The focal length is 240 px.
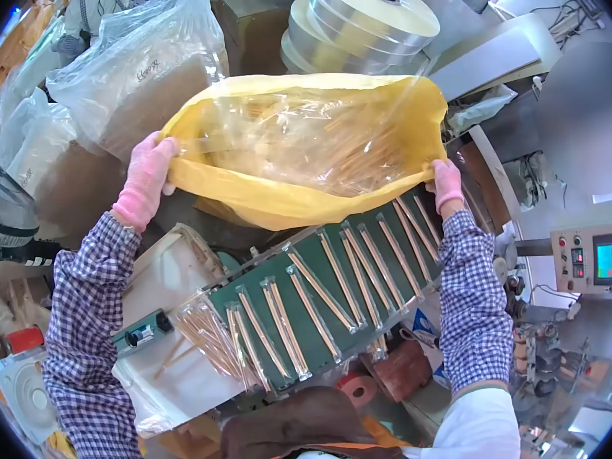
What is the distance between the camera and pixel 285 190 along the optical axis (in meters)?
0.29

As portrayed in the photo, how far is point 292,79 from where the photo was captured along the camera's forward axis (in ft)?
1.05

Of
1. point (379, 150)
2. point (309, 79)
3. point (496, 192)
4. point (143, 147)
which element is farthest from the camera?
point (496, 192)

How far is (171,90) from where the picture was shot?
498 mm

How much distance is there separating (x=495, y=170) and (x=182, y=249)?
948 millimetres

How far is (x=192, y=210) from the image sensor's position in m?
1.11

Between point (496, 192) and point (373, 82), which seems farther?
point (496, 192)

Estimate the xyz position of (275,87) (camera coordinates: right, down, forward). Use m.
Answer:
(-0.045, -0.205, 0.296)

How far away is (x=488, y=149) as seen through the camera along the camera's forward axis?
19.90 inches

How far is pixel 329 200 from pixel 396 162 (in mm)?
274

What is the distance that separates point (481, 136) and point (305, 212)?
595mm

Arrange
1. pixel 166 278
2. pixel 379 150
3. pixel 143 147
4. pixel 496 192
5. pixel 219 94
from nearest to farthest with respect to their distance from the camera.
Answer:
pixel 143 147 → pixel 219 94 → pixel 379 150 → pixel 496 192 → pixel 166 278

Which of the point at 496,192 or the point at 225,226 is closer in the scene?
the point at 496,192

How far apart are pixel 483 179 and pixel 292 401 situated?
881 mm

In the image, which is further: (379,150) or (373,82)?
(379,150)

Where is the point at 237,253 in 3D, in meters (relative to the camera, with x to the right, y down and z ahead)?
(-0.309, 0.107, 1.037)

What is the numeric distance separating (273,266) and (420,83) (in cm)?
51.5

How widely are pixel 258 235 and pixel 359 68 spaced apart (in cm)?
92.1

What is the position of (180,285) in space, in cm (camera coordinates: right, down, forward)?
(-38.8, 17.4, 64.2)

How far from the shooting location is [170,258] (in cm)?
63.1

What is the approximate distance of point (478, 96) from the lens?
1.23m

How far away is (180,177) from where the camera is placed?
0.27 meters

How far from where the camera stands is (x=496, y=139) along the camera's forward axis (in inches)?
44.84
